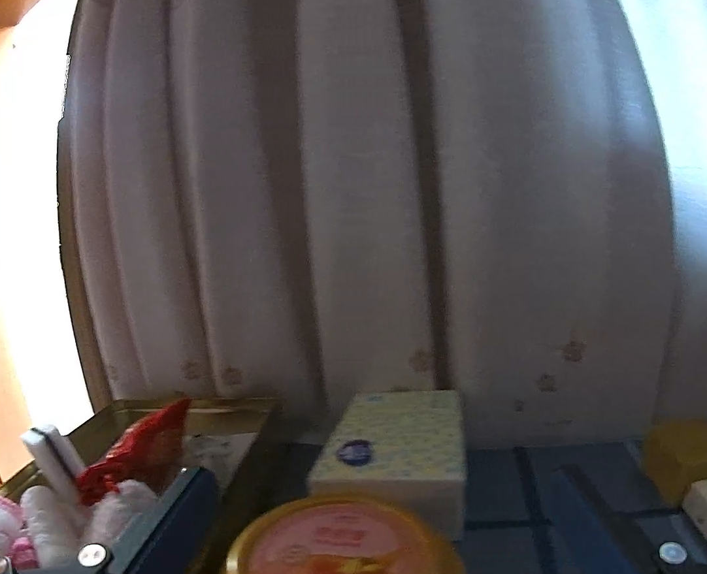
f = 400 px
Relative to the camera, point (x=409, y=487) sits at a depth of twenty centimetres.
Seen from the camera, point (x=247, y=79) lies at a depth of twenty-nine centimetres.
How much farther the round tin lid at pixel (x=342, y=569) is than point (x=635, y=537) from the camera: eight centimetres.
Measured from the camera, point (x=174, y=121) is thirty-two centimetres away.
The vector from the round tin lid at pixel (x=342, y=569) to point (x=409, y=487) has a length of seven centimetres.
